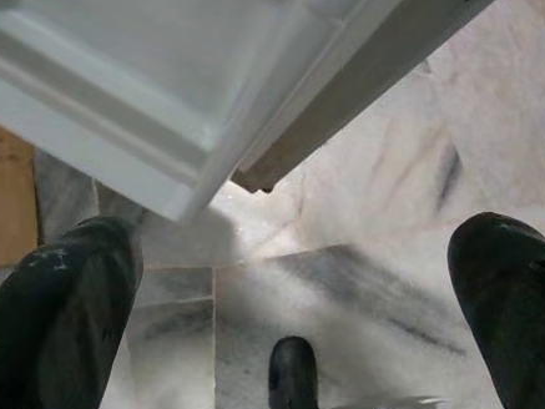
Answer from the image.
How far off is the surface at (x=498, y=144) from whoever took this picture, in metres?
The surface at (x=498, y=144) is at a depth of 0.860 m.
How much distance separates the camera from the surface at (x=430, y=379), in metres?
The surface at (x=430, y=379) appears at a camera distance of 0.745 m.
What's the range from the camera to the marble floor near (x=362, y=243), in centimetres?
The marble floor near (x=362, y=243) appears at a camera distance of 75.4 cm.
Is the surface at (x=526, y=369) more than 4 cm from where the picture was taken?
yes
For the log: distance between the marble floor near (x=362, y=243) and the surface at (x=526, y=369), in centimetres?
The marble floor near (x=362, y=243) and the surface at (x=526, y=369) are 68.7 cm apart.
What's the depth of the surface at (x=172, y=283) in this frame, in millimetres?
Seen from the camera, the surface at (x=172, y=283) lies at a depth of 669 mm.
